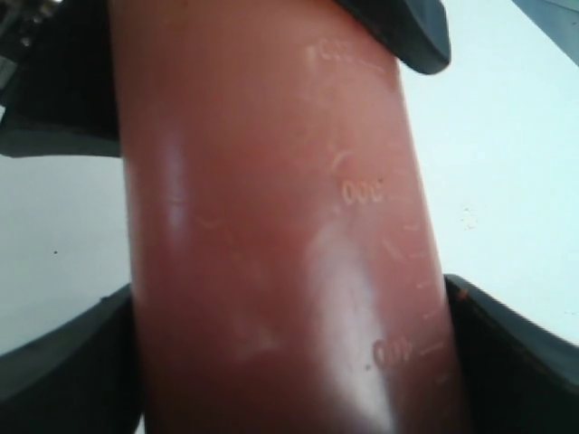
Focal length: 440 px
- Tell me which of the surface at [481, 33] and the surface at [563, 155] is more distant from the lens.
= surface at [481, 33]
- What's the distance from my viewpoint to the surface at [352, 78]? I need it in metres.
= 0.090
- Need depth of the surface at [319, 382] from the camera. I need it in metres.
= 0.064
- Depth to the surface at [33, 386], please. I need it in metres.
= 0.067
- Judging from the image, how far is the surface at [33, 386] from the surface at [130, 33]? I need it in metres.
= 0.071
